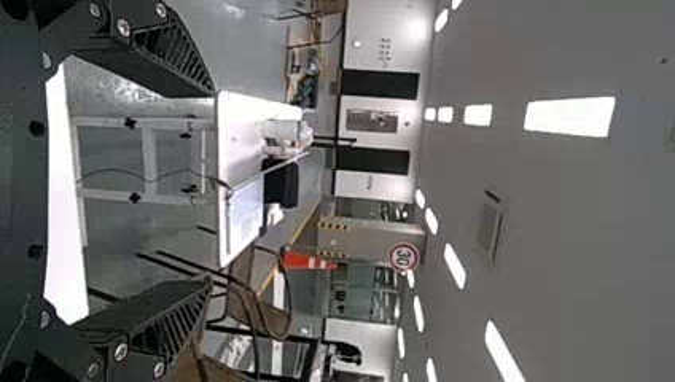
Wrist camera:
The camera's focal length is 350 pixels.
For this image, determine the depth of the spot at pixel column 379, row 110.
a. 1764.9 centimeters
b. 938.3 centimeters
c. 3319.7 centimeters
b
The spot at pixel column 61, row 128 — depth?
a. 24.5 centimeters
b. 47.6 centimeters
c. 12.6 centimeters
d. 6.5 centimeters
b
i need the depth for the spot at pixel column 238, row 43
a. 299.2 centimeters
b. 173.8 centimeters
a
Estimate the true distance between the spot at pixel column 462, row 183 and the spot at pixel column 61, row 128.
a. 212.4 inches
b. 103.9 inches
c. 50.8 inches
a
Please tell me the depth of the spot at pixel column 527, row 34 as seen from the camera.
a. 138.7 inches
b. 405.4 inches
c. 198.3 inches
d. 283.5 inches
a
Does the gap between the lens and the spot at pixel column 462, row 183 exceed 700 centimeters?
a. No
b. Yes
a
